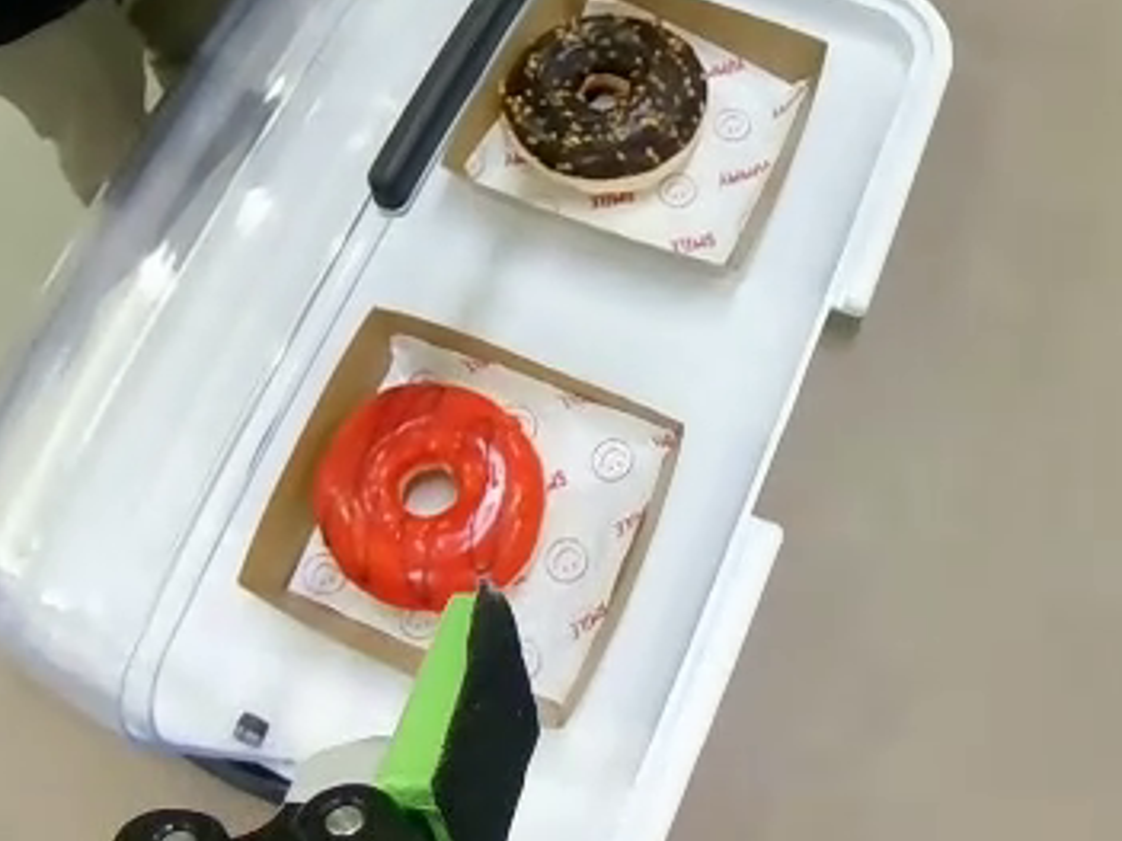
Prompt: Which is at less depth: the white display tray at column 695, row 343 or the red glazed donut at column 410, row 561?
Response: red glazed donut

Prompt: Find the depth of the chocolate donut at column 602, row 103. Report lengths in centimeters. Roughly is fine. Just the number.
Response: 52

Prompt: How broad is the red glazed donut at column 410, row 561 (centimeters)? Roughly is fine. Just the number.
Response: 9

